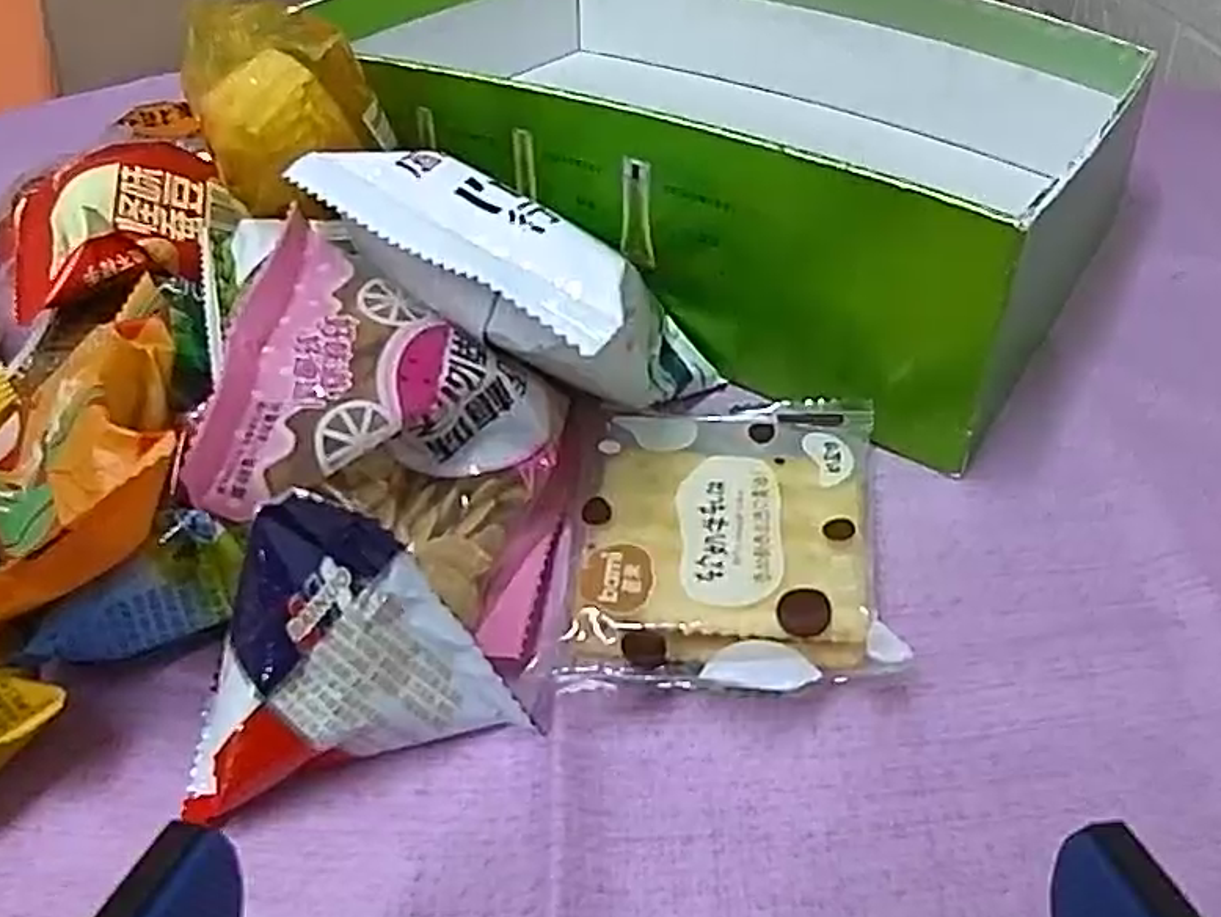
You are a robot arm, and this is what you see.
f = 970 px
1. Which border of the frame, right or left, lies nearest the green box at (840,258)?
right
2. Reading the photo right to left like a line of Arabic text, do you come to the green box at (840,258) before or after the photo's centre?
before
